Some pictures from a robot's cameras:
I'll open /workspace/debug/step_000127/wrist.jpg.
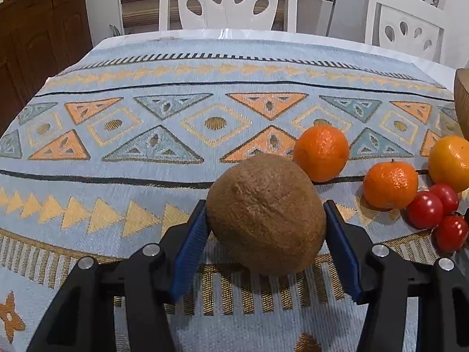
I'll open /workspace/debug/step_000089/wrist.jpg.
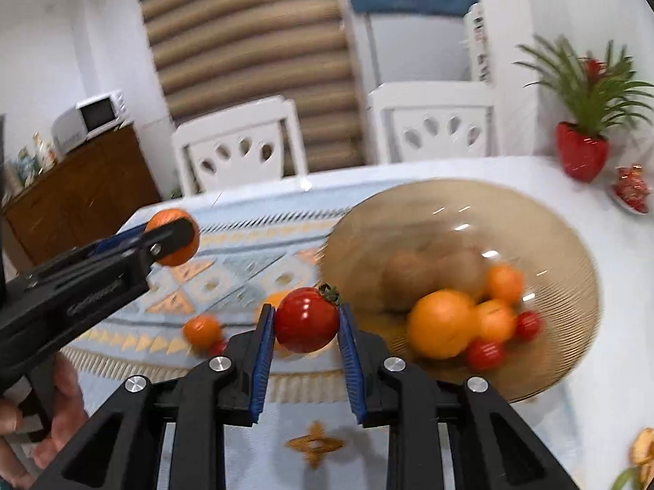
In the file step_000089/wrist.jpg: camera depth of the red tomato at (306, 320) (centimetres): 11
